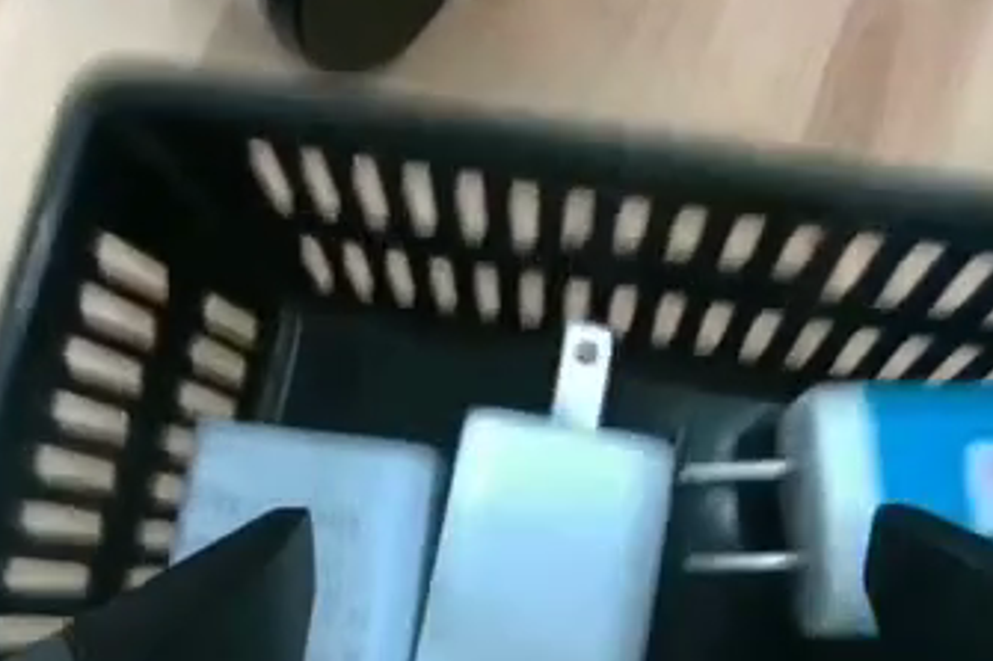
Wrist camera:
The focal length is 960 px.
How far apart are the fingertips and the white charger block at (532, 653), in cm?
about 1.6 centimeters
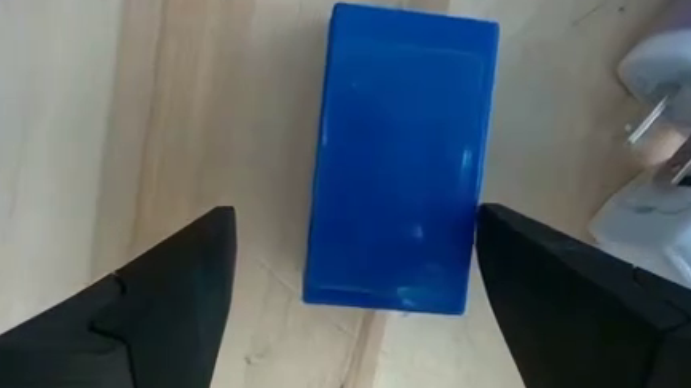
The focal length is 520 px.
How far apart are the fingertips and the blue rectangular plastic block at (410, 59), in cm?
about 3.7 centimeters
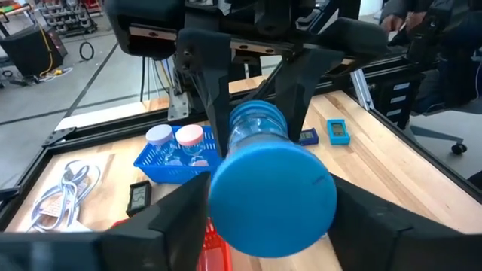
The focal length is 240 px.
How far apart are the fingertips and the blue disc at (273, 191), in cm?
about 2.7 centimeters
